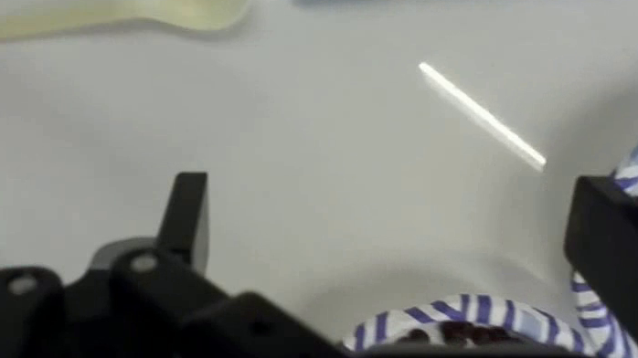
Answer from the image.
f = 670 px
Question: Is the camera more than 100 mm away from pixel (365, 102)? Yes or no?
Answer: yes

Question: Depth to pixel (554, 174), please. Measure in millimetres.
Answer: About 320 mm from the camera.

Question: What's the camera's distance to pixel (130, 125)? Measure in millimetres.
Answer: About 326 mm.

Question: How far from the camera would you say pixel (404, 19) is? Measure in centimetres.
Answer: Pixel (404, 19) sits about 30.0 cm away.

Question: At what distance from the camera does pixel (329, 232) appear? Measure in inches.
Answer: About 13.3 in from the camera.

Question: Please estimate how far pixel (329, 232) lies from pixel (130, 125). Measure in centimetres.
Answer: Just about 11.3 cm.

